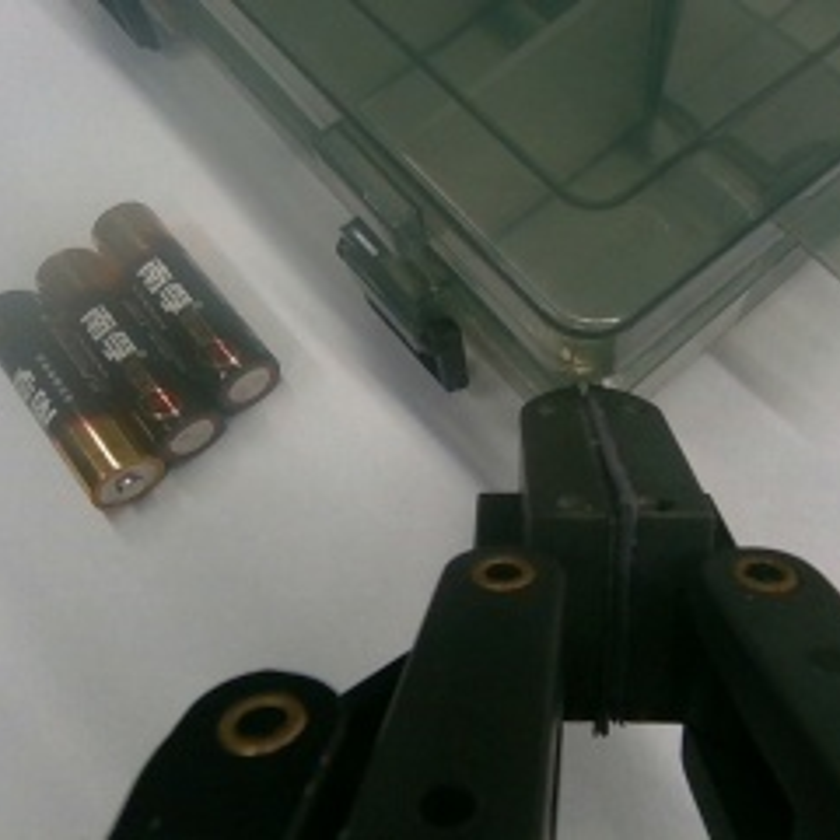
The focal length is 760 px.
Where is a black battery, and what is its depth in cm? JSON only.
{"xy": [96, 435], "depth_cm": 13.9}
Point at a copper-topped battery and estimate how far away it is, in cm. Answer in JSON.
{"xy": [187, 306], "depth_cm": 14.5}
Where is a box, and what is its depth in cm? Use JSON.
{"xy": [708, 113], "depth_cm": 11.5}
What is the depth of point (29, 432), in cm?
15.6
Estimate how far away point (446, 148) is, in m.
0.105
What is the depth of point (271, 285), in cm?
16.2
